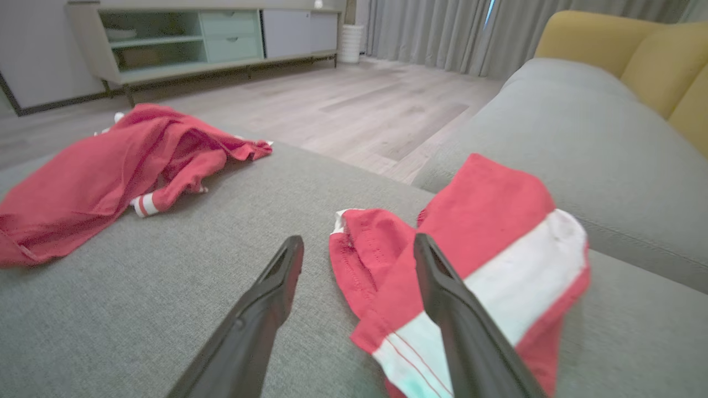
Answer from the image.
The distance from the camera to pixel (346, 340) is 16.2 centimetres.
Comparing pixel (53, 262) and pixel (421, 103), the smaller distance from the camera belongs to pixel (53, 262).
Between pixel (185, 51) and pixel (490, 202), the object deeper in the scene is pixel (185, 51).
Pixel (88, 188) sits 22.9 centimetres from the camera.
